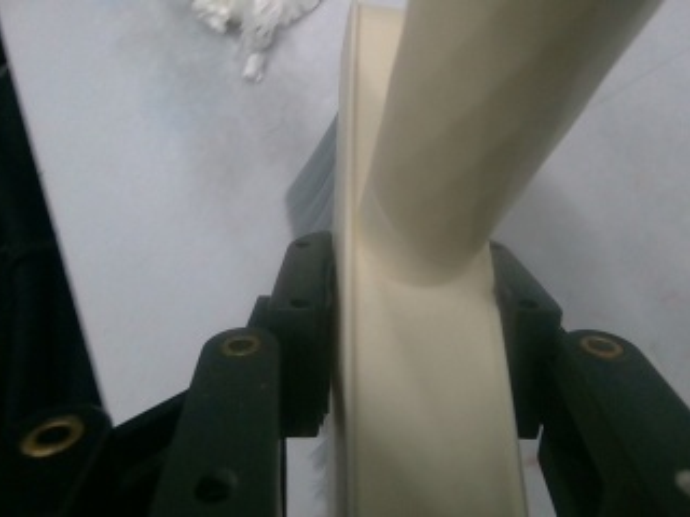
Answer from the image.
Find out if the spot at pixel (658, 352) is farther than 7 centimeters from the camera
a: No
b: Yes
b
the spot at pixel (499, 462) further than 2.9 centimeters from cam
a: No
b: Yes
b
For the log: distance between the spot at pixel (249, 22) and the spot at pixel (544, 393)?
a: 7.0 centimeters
b: 14.6 centimeters
c: 21.1 centimeters
d: 10.1 centimeters
c
I'm trying to tell which is farther from the camera, the spot at pixel (249, 22) or the spot at pixel (518, 416).
a: the spot at pixel (518, 416)
b: the spot at pixel (249, 22)
b
